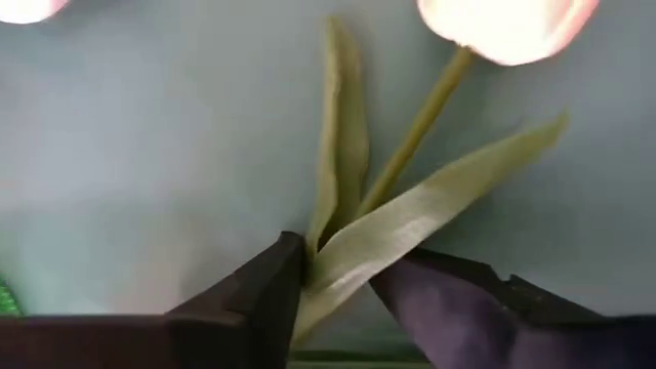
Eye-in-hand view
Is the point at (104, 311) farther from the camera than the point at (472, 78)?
yes
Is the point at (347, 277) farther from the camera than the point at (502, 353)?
yes
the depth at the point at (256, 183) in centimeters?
10.1 cm
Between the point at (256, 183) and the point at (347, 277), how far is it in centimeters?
3.9 cm
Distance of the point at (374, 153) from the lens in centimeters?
9.2 cm
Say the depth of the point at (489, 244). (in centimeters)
9.2 cm
